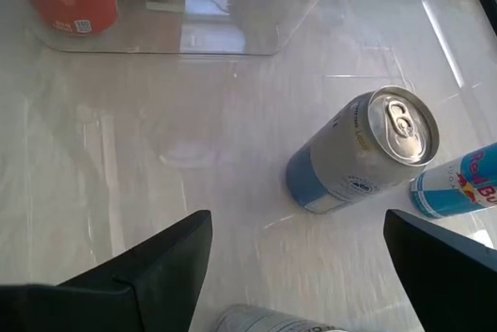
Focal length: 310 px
[request] Which sits closer to the camera, the blue can located at (493,174) or the pale silver-blue can located at (362,150), in this frame?
[reply] pale silver-blue can
[request] Before I do anything, I need to know how wide the pale silver-blue can located at (362,150) is. Give it in centimeters. Number only.
[reply] 6.0
[request] I need the length of the pale silver-blue can located at (362,150). Give it in centimeters. Number only.
[reply] 12.7
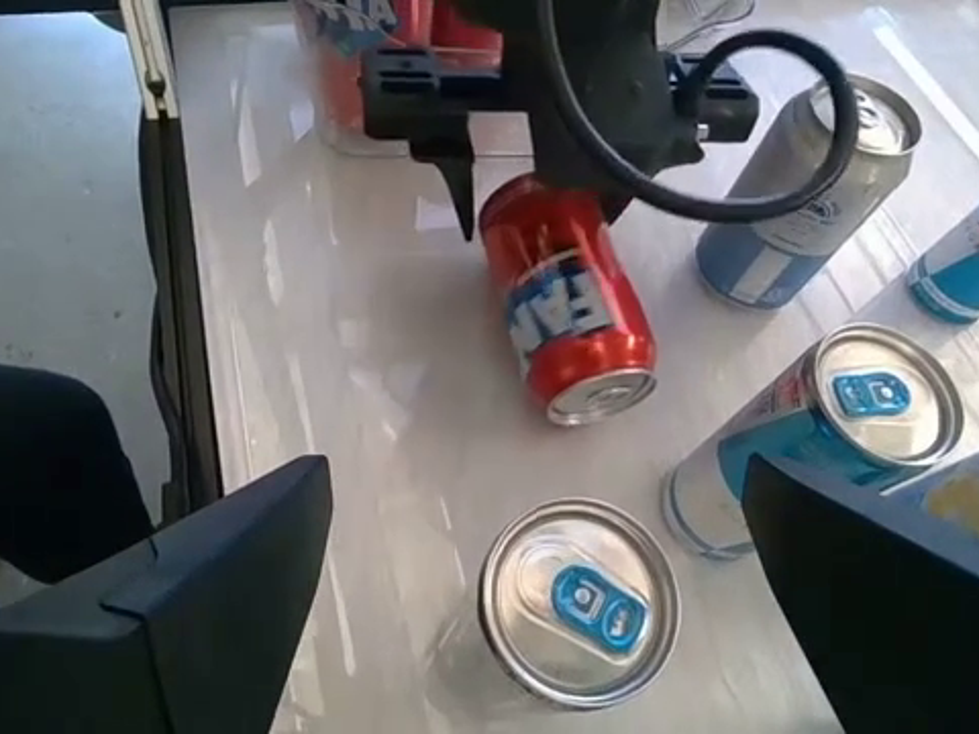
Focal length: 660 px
[request] Which sits closer to the camera, the silver-topped can located at (580,598) or the red-orange Fanta can located at (568,323), in this frame?
[reply] silver-topped can
[request] Before I do anything, I need to know how wide the red-orange Fanta can located at (568,323) is. Give it in centimeters. Number only.
[reply] 5.8
[request] I need the length of the red-orange Fanta can located at (568,323). Give it in centimeters. Number only.
[reply] 12.3
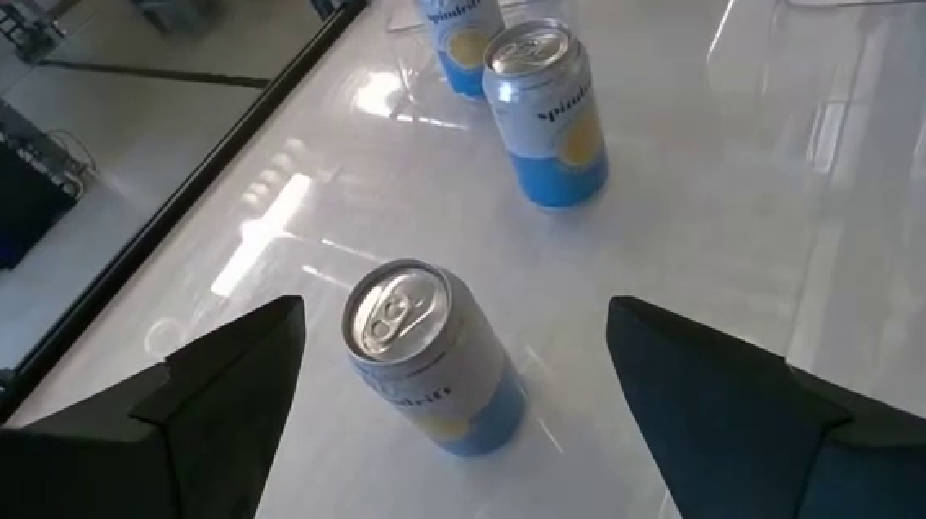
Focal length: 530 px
[request] Before I do anything, I need to know how wide the can located at (428,359) is. Give it in centimeters. Number only.
[reply] 6.0
